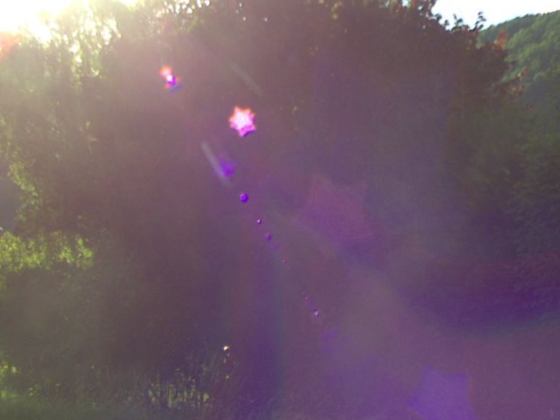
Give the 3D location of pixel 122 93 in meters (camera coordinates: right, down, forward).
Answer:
(-2.15, -1.54, 11.84)

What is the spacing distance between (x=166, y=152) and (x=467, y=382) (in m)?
4.78

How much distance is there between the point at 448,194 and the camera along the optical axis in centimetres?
1027

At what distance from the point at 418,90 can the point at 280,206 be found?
2.73 metres

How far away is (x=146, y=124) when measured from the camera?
1249cm

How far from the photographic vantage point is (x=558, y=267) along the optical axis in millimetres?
8456

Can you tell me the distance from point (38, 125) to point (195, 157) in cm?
679

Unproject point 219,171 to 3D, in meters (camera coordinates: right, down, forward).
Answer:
(-0.83, -0.51, 11.79)

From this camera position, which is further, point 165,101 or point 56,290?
point 56,290

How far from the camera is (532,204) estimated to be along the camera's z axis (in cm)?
884

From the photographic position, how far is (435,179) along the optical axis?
10.5 meters

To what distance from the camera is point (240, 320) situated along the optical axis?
38.0ft

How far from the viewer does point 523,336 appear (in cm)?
958

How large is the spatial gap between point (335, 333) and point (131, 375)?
4.16 m

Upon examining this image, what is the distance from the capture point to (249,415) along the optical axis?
12.2 m

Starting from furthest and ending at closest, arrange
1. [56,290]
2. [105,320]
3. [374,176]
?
[56,290] > [105,320] > [374,176]

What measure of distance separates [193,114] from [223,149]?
0.61 metres

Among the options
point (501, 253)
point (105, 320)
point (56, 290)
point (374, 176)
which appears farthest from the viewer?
point (56, 290)

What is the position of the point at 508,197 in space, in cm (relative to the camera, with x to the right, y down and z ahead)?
(269, -13, 1006)

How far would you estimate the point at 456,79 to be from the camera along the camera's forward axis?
38.5ft

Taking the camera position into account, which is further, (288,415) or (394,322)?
(288,415)

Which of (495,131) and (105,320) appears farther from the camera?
(105,320)

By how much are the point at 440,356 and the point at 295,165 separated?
10.6 ft
